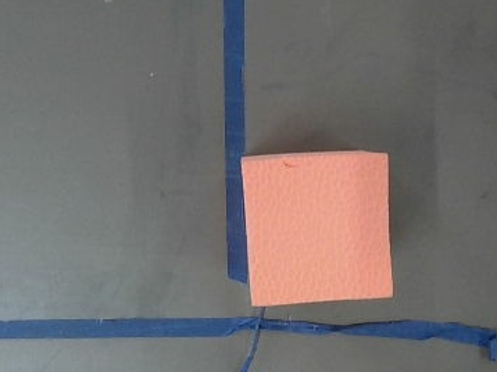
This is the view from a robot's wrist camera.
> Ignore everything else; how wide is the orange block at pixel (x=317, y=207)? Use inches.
2.2in
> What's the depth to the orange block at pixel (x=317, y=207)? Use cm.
26.0cm
